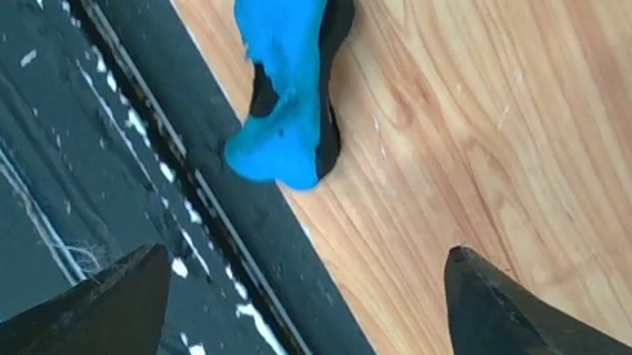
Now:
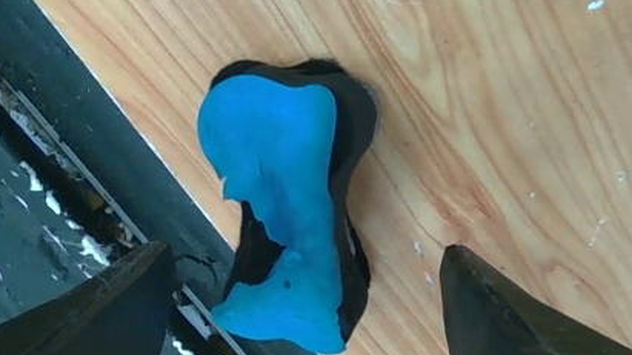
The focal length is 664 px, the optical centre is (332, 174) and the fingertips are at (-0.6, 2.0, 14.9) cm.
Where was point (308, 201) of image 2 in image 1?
[303, 63]
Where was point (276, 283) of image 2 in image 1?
[273, 130]
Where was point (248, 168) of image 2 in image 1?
[264, 38]
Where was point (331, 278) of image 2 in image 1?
[313, 123]
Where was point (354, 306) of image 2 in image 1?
[328, 150]
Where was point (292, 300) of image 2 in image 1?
[284, 145]
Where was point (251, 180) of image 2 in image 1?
[265, 47]
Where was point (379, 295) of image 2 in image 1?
[346, 164]
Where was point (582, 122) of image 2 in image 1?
[493, 33]
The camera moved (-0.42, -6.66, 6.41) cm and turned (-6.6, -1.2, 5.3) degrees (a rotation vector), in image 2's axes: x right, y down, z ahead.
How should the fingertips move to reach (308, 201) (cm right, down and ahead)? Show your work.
Same point in image 1: (303, 63)
Lens distortion: small
Corrected for the turn = (303, 63) rotated by (6.6, 1.2, -5.3) degrees = (302, -15)
Shift in y = -15 - 201 = -216 px
Pixels from centre = -15 - 174 = -189 px
Depth = (focal length * move down - pixels from centre * move ahead) / shift = (664 * (-6.66) - (-189) * 6.41) / (-216) = (-4422.24 - (-1211.49)) / (-216) = -3210.75 / (-216) = 14.9 cm
Right of the camera = (x - centre x) * depth / focal length = (308 - 332) * 14.9 / 664 = -0.5 cm
Down from the camera = (y - centre y) * depth / focal length = (201 - 174) * 14.9 / 664 = 0.6 cm
From the fingertips = (right, down, depth) - fingertips = (-0.5, 0.6, 14.9) - (-0.6, 2.0, 14.9) = (0.1, -1.4, 0.0) cm
Is that point where the fingertips would close? maybe
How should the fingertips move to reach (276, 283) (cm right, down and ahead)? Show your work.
Same point in image 1: (273, 130)
Lens distortion: small
Corrected for the turn = (273, 130) rotated by (6.6, 1.2, -5.3) degrees = (279, 58)
Shift in y = 58 - 283 = -225 px
Pixels from centre = 58 - 174 = -116 px
Depth = (focal length * move down - pixels from centre * move ahead) / shift = (664 * (-6.66) - (-116) * 6.41) / (-225) = (-4422.24 - (-743.56)) / (-225) = -3678.68 / (-225) = 16.3 cm
Right of the camera = (x - centre x) * depth / focal length = (276 - 332) * 16.3 / 664 = -1.4 cm
Down from the camera = (y - centre y) * depth / focal length = (283 - 174) * 16.3 / 664 = 2.7 cm
From the fingertips = (right, down, depth) - fingertips = (-1.4, 2.7, 16.3) - (-0.6, 2.0, 14.9) = (-0.8, 0.7, 1.4) cm
Is that point where the fingertips would close? maybe
